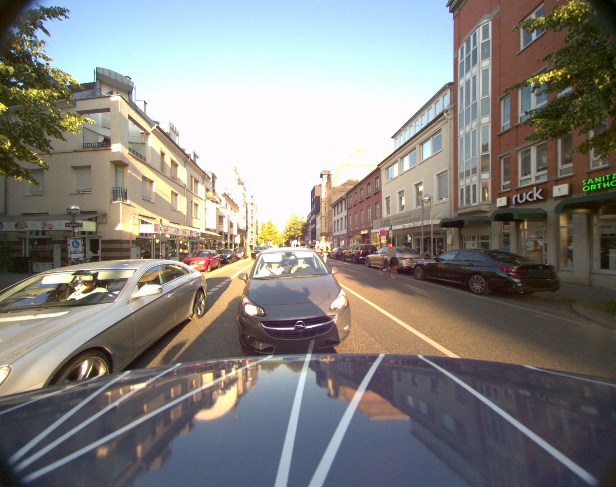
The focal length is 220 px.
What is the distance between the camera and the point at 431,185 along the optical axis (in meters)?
15.3

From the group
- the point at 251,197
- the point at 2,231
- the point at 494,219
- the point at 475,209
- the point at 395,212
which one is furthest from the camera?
the point at 251,197

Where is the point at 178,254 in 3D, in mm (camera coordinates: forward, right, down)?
(20469, -12359, 766)

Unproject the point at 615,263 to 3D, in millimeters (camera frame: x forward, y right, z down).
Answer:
(7324, 10363, 587)

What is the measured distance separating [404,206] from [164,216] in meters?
20.6

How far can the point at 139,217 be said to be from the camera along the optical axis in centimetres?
1452

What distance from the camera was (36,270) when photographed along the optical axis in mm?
13818

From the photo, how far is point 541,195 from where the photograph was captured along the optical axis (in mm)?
8805

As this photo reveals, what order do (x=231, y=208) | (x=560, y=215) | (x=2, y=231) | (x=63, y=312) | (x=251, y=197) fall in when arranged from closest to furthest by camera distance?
1. (x=63, y=312)
2. (x=560, y=215)
3. (x=2, y=231)
4. (x=231, y=208)
5. (x=251, y=197)

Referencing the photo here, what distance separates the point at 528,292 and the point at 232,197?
44626 mm

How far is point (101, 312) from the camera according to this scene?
2.75 meters

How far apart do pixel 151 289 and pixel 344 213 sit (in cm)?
3453

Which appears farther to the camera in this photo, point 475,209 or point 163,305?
point 475,209

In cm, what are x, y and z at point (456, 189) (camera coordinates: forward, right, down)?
(1301, 887, -338)

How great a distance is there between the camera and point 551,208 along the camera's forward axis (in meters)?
8.48

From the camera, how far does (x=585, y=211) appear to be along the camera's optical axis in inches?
284

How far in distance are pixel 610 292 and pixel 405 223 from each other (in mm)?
10206

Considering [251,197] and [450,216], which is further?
[251,197]

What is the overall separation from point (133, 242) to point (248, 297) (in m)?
14.8

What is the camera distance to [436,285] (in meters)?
8.80

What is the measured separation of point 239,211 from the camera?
163 ft

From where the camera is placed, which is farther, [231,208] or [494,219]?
[231,208]

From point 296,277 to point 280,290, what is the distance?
1.00 metres
